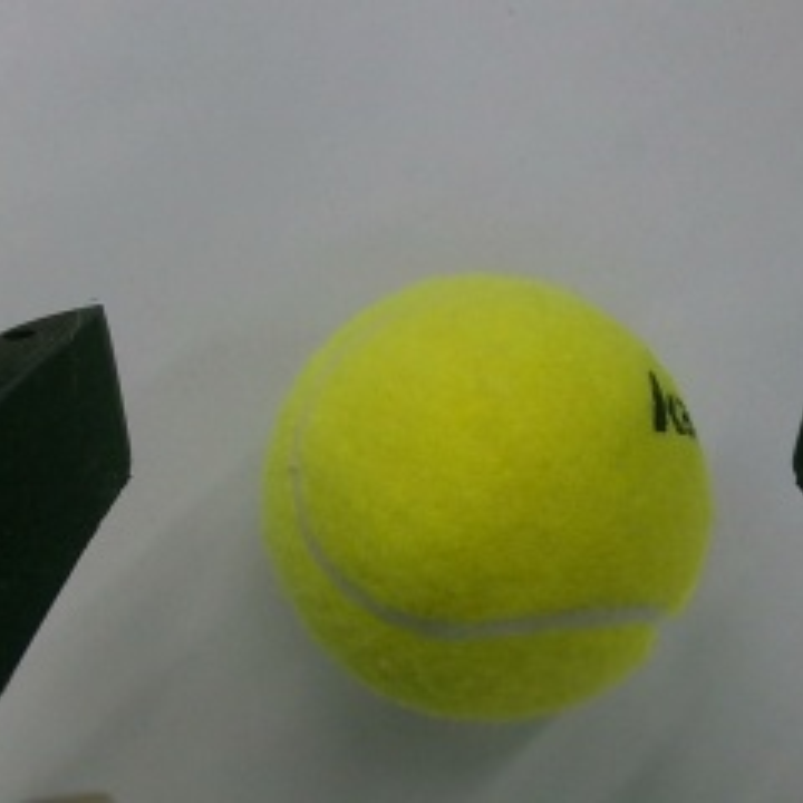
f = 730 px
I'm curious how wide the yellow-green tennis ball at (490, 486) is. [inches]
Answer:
2.3
